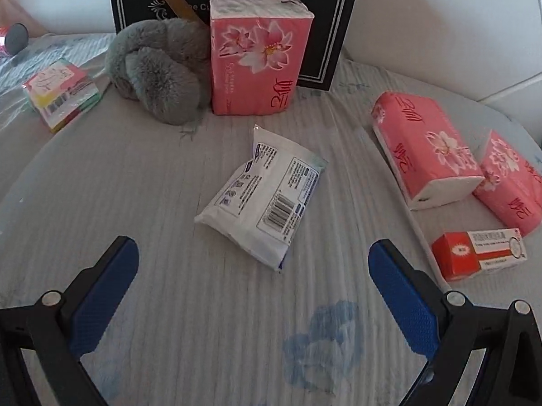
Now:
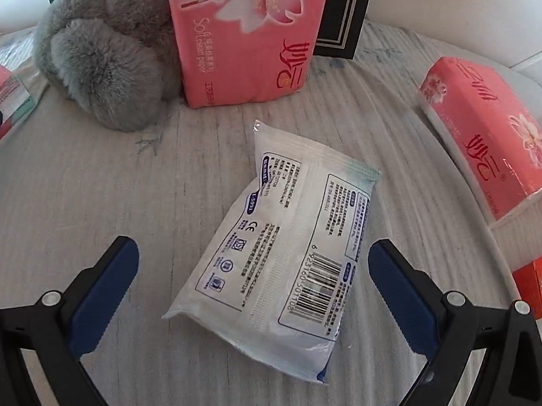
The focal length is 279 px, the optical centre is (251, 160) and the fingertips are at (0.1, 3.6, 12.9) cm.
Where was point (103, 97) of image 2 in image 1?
[161, 100]
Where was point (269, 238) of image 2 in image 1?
[255, 182]
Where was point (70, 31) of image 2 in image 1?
[143, 54]
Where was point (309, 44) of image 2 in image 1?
[292, 81]
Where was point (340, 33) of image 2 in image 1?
[319, 72]
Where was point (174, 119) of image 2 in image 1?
[205, 120]
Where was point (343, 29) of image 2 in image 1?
[322, 70]
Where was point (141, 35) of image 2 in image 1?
[188, 64]
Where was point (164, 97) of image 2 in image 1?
[199, 106]
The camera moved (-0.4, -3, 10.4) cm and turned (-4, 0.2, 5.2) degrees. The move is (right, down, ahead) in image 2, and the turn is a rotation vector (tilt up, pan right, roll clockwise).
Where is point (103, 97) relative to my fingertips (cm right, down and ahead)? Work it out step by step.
In image 1: (161, 100)
Lens distortion: too large to triangulate
Estimated depth ≈ 15.1 cm
Right of the camera ≈ -9.1 cm
Down from the camera ≈ -3.9 cm
Offset = (right, down, depth) − fingertips = (-9.1, -3.9, 15.1) − (0.1, 3.6, 12.9) = (-9.2, -7.5, 2.2) cm
Between the fingers? no
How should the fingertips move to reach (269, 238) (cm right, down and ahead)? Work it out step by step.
In image 1: (255, 182)
Lens distortion: small
With the camera's turn undone = (255, 182) rotated by (4, -0.2, -5.2) degrees = (255, 162)
Parallax in y = 162 − 238 = -76 px
Pixels from centre = 162 − 160 = 2 px
Depth = (focal length × move down − pixels from centre × move ahead) / parallax = (279 × (-3) − 2 × 10.4) / (-76) = (-837 − 20.8) / (-76) = -857.8 / (-76) = 11.3 cm
Right of the camera ≈ 0.8 cm
Down from the camera ≈ 3.3 cm
Offset = (right, down, depth) − fingertips = (0.8, 3.3, 11.3) − (0.1, 3.6, 12.9) = (0.7, -0.3, -1.6) cm
Between the fingers? yes
